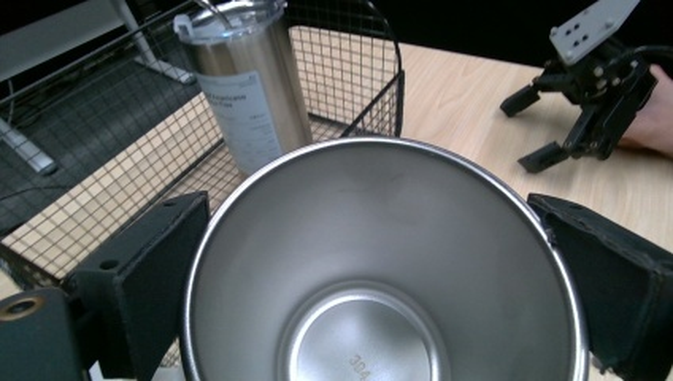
how far the spot at pixel <156, 269> from the tumbler near <248, 88>
Measure in centimetres. Return JSON. Answer: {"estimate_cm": 23.2}
Depth reading at the tumbler near <248, 88>? Measure in centimetres. Return JSON. Answer: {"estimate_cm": 27.5}
how far away is the steel cup near <381, 278> from the camera in this shot
Measure in centimetres. Return JSON. Answer: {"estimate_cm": 11.5}
How far away from the viewer does the spot at pixel <524, 243> sit? Measure in centimetres. Return JSON. Answer: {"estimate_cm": 8.4}
Between the spot at pixel <476, 65> and the steel cup near <381, 278>, what's the distance? Measure in centimetres. Return JSON. Answer: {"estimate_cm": 49.0}
Is the spot at pixel <156, 269> less than 8.7 centimetres from the camera? Return JSON. Answer: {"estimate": true}
